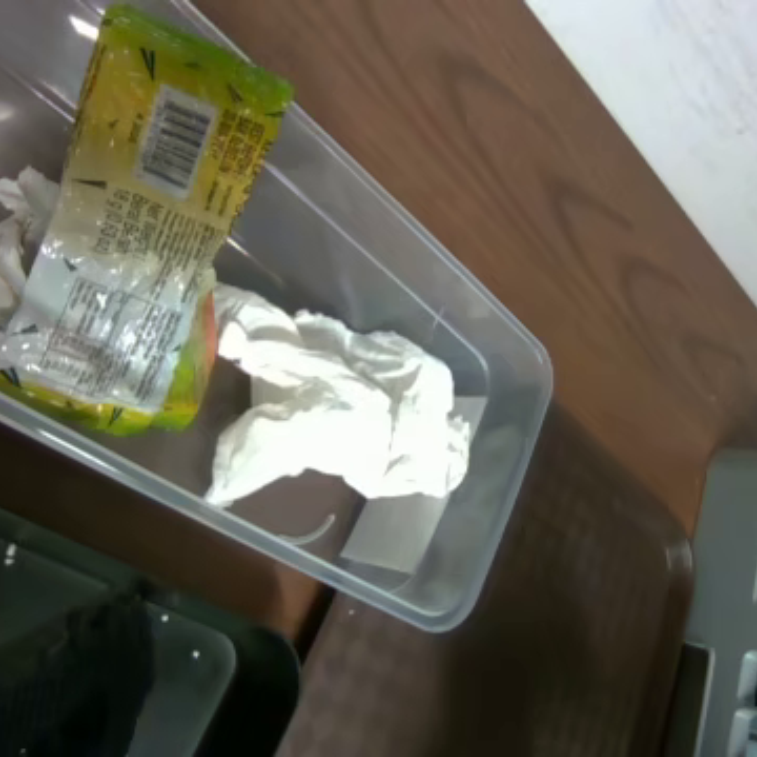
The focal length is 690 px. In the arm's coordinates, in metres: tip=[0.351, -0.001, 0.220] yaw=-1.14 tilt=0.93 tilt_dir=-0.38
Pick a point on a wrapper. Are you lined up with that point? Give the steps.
Wrapper: at (141, 219)
Where the gripper would land if it went straight down: (51, 519)
Gap right in the picture ≈ 0.000 m
Gap up in the picture ≈ 0.098 m
Picture right, in the arm's axes = (cos(yaw), sin(yaw)) = (cos(-1.14), sin(-1.14)) = (0.418, -0.909)
Picture up, in the arm's axes = (-sin(yaw), cos(yaw)) = (0.909, 0.418)
Move = gap right · picture right + gap up · picture up = 0.000 · (0.418, -0.909) + 0.098 · (0.909, 0.418) = (0.089, 0.041) m
New position = tip + move = (0.351, -0.001) + (0.089, 0.041) = (0.440, 0.040) m
Length of the move = √(0.089² + 0.041²) = 0.098 m
Lined up (within 0.02 m)? 0.098 ≥ 0.02, so no
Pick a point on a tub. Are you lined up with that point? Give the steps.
Tub: at (488, 451)
Where the gripper would land if it went straight down: (51, 519)
Gap right in the picture ≈ 0.153 m
Gap up in the picture ≈ 0.030 m
Picture right, in the arm's axes = (cos(yaw), sin(yaw)) = (cos(-1.14), sin(-1.14)) = (0.418, -0.909)
Picture up, in the arm's axes = (-sin(yaw), cos(yaw)) = (0.909, 0.418)
Move = gap right · picture right + gap up · picture up = 0.153 · (0.418, -0.909) + 0.030 · (0.909, 0.418) = (0.091, -0.127) m
New position = tip + move = (0.351, -0.001) + (0.091, -0.127) = (0.442, -0.128) m
Length of the move = √(0.091² + (-0.127)²) = 0.156 m
Lined up (within 0.02 m)? 0.156 ≥ 0.02, so no
